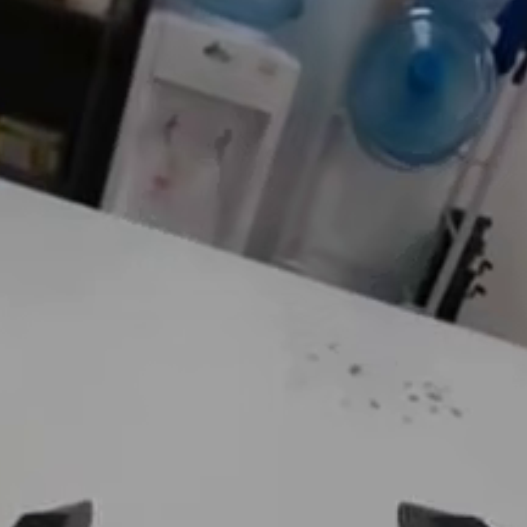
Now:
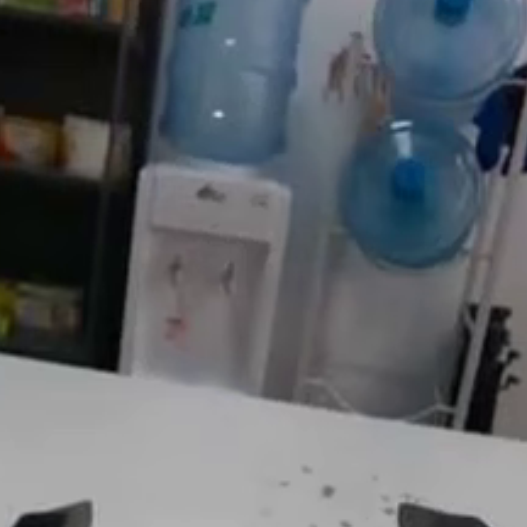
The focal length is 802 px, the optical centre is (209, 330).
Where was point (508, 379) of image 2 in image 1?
[475, 288]
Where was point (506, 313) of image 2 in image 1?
[486, 223]
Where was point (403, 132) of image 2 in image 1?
[423, 20]
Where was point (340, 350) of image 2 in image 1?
[317, 235]
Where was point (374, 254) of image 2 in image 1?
[371, 144]
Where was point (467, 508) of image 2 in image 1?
[480, 405]
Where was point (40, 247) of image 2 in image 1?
[26, 82]
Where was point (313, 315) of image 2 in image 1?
[298, 196]
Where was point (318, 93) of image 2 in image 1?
out of view
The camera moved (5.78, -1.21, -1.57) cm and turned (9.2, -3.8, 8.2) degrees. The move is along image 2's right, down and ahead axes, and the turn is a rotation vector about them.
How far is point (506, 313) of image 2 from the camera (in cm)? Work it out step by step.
In image 1: (486, 223)
Lens distortion: small
With the camera's turn undone = (486, 223) rotated by (-9.2, 3.8, -8.2) degrees = (534, 308)
Disparity in x = 534 - 506 = 28 px
Pixels from centre = 534 - 209 = 325 px
Depth = (focal length * move right - pixels from centre * move ahead) / disparity = (802 * 5.78 - 325 * (-1.57)) / 28 = (4635.56 - (-510.25)) / 28 = 5145.81 / 28 = 183.8 cm
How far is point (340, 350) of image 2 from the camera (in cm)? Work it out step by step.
In image 1: (317, 235)
Lens distortion: small
With the camera's turn undone = (317, 235) rotated by (-9.2, 3.8, -8.2) degrees = (365, 345)
Disparity in x = 365 - 340 = 25 px
Pixels from centre = 365 - 209 = 156 px
Depth = (focal length * move right - pixels from centre * move ahead) / disparity = (802 * 5.78 - 156 * (-1.57)) / 25 = (4635.56 - (-244.92)) / 25 = 4880.48 / 25 = 195.2 cm
